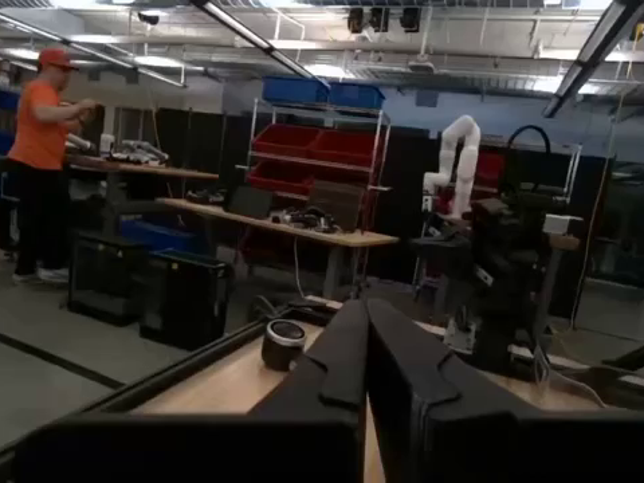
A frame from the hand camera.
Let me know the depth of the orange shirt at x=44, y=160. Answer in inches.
118.7in

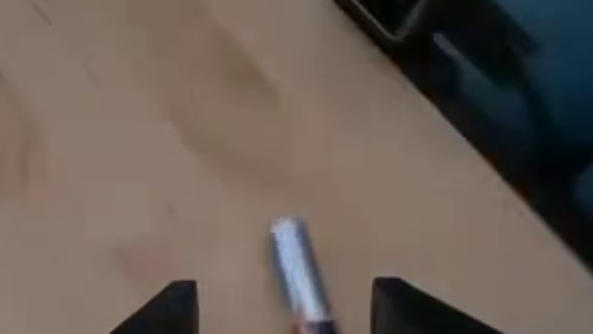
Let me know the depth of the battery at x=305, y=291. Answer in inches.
8.0in

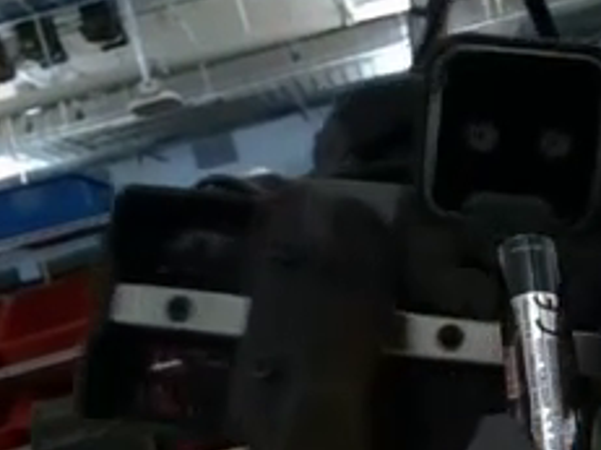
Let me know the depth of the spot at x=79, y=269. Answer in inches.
150.3in

